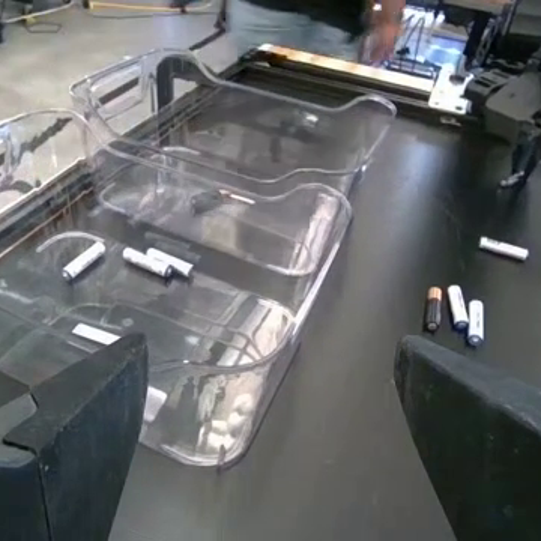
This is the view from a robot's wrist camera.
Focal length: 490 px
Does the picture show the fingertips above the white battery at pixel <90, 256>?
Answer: no
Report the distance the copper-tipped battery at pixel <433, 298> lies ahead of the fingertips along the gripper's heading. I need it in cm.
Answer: 25.7
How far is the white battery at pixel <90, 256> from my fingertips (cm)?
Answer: 29.6
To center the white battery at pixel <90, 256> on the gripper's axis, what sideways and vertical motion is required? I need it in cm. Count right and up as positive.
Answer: -11.9, -6.0
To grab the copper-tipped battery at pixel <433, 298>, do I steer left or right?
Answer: right
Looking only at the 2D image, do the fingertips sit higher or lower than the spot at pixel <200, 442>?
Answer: higher
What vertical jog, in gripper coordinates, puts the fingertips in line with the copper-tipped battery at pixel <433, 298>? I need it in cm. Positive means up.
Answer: -9.2
